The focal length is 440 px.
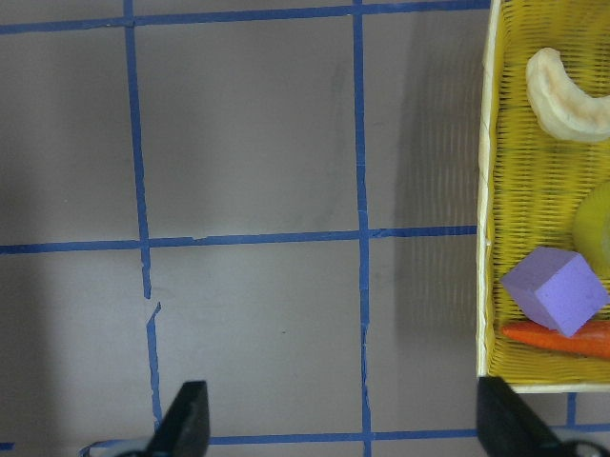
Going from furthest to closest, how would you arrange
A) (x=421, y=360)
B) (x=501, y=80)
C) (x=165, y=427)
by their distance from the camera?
(x=421, y=360)
(x=501, y=80)
(x=165, y=427)

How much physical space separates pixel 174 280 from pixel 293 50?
281 millimetres

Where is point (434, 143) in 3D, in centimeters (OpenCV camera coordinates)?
(13.7, -9.2, 47.7)

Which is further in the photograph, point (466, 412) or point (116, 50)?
point (466, 412)

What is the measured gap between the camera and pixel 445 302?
1.631ft

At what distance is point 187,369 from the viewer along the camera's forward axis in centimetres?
51.1

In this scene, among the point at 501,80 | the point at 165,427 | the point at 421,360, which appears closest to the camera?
the point at 165,427

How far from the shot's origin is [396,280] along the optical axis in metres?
0.49

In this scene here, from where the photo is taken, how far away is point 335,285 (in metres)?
0.50

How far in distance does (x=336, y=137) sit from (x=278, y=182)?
0.259 ft

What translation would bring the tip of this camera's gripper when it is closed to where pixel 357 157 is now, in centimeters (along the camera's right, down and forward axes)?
(4.3, -13.4, 31.9)

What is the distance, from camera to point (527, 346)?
0.48m

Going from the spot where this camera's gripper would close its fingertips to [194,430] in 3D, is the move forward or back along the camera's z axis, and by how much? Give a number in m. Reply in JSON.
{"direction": "back", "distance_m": 0.031}

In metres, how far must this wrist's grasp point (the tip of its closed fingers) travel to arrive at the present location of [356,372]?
0.37

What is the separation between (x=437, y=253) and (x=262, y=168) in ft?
0.70

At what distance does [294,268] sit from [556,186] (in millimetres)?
298

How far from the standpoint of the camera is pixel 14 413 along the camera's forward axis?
52.3cm

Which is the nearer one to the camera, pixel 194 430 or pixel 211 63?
pixel 194 430

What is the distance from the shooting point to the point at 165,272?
49.7 cm

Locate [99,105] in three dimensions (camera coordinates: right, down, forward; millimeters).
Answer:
(-222, -132, 475)

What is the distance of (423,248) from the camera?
490 millimetres

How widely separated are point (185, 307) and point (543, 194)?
1.357ft

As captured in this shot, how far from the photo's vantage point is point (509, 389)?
5.22 inches

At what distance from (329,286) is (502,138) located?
245 mm

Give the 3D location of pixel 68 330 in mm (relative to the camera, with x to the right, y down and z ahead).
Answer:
(-274, 118, 508)

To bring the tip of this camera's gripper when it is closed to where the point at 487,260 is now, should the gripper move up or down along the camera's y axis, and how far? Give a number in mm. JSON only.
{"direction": "up", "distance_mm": 26}
